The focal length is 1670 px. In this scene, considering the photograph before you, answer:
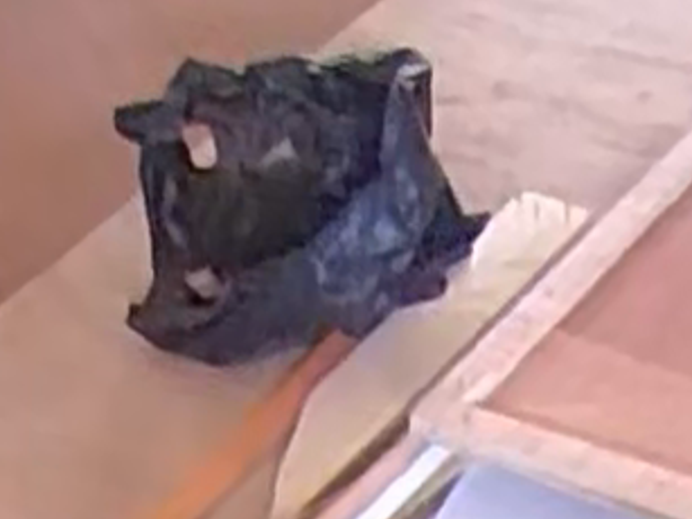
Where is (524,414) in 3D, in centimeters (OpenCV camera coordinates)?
(8.0, 7.0, 75.1)

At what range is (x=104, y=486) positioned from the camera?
0.792m

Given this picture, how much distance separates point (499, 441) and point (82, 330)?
0.240m

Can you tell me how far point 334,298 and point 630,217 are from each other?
15.8cm

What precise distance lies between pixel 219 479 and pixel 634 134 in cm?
33.6

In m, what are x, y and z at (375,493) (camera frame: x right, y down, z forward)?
(0.013, 0.103, 0.740)

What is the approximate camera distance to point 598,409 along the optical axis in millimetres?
750

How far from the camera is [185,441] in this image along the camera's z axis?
79.8 centimetres

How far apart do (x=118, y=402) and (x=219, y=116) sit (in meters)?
0.176

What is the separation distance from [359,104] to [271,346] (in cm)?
13.2

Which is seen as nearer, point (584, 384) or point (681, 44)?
point (584, 384)

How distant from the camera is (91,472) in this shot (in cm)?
79.8

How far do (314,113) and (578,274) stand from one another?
6.50 inches

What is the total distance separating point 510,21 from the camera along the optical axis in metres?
1.082

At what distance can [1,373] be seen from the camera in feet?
2.804

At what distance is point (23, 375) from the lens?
0.849m

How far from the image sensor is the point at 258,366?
840 mm

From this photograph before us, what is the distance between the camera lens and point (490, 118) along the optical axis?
98.7 cm

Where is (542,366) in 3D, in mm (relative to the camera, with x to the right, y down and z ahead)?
(90, 49, 768)
